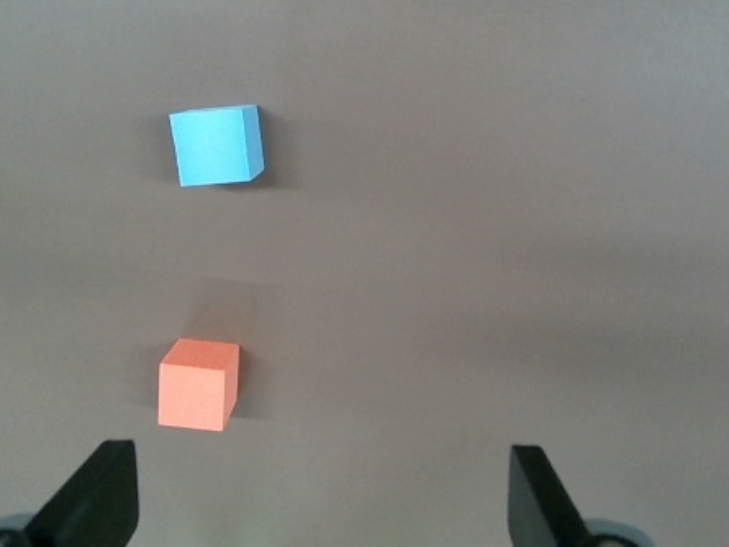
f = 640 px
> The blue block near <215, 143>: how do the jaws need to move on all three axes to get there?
The move is 113 millimetres left, 88 millimetres up and 366 millimetres forward.
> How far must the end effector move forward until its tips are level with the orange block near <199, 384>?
I'd say 403 millimetres.
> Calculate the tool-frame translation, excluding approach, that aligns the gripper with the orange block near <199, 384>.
To line the gripper up with the orange block near <199, 384> in its own frame, it should move 142 millimetres left and 129 millimetres down.
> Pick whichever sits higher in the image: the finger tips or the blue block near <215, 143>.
In the image, the blue block near <215, 143> appears higher than the finger tips.
